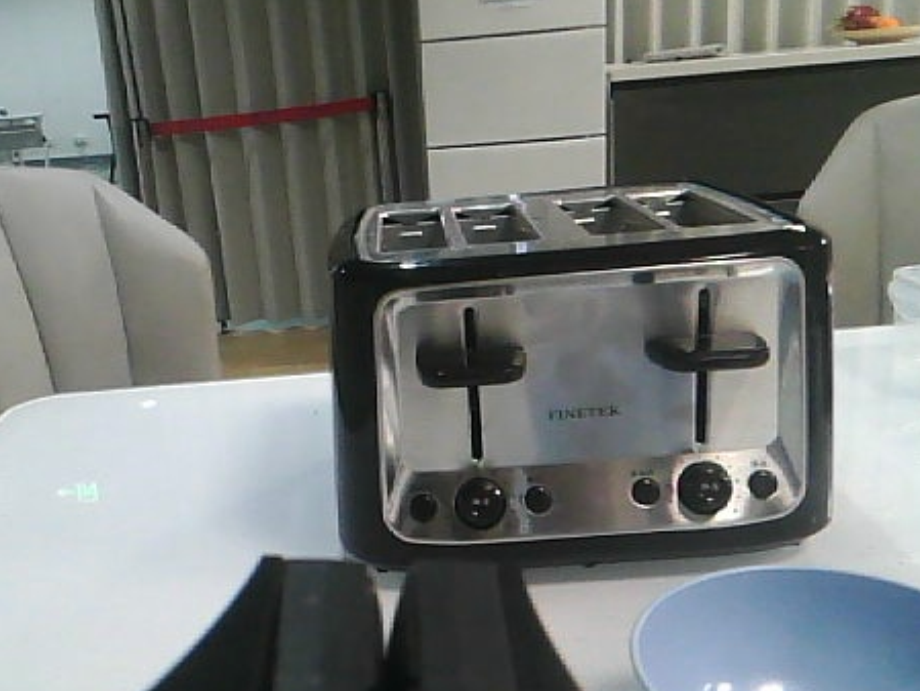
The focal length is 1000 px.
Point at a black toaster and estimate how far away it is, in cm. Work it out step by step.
Pixel: (582, 378)
Opposite edges: (335, 385), (830, 364)
Apparent size = sqrt((830 - 335)**2 + (385 - 364)**2) = 495 px
Physical size ~ 24.8 cm
Distance from the camera = focal length * physical size / apparent size = 1000 * 24.8 / 495 = 50.1 cm
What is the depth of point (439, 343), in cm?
50.0
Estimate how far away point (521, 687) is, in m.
0.092
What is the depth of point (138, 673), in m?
0.482
